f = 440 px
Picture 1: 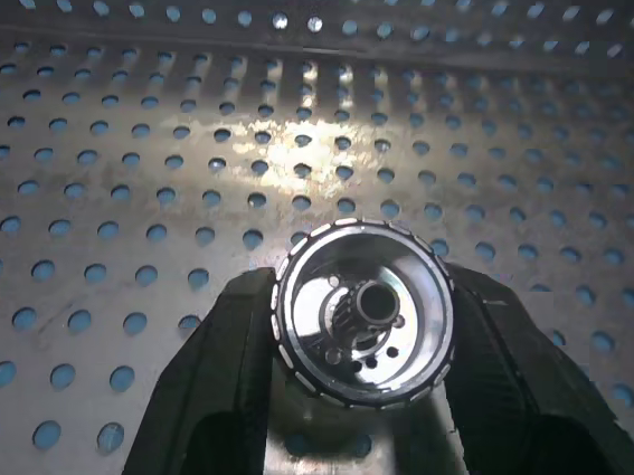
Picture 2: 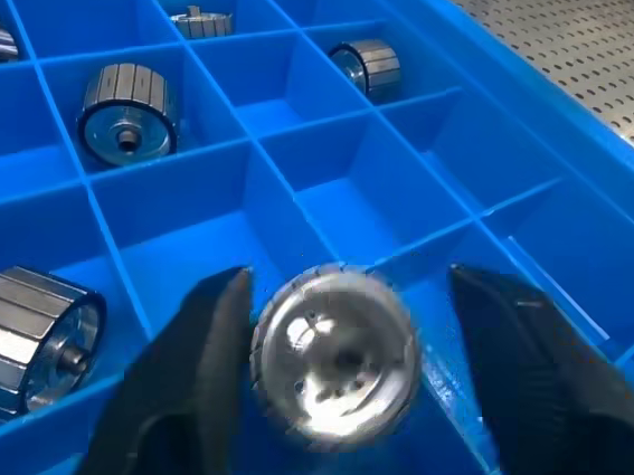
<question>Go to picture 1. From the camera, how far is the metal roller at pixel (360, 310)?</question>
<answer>about 3.3 in</answer>
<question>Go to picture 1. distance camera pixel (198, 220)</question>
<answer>about 5.8 in</answer>
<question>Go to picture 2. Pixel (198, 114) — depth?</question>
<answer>about 6.8 in</answer>
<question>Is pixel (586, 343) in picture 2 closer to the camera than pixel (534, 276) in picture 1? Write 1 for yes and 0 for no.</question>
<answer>1</answer>
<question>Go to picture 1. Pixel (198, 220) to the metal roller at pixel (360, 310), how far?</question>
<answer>about 3.2 in</answer>
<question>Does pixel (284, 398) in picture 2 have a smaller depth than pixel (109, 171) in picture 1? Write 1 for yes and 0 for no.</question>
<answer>1</answer>
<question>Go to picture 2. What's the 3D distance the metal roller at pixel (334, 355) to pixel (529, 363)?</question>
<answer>about 1.5 in</answer>
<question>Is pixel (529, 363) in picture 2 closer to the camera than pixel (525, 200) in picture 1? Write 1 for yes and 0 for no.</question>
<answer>1</answer>
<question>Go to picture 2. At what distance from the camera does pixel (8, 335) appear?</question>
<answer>about 3.7 in</answer>
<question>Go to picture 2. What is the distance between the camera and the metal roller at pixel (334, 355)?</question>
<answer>about 3.6 in</answer>
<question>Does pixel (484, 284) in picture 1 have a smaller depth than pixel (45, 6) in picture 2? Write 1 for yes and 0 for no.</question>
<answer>1</answer>
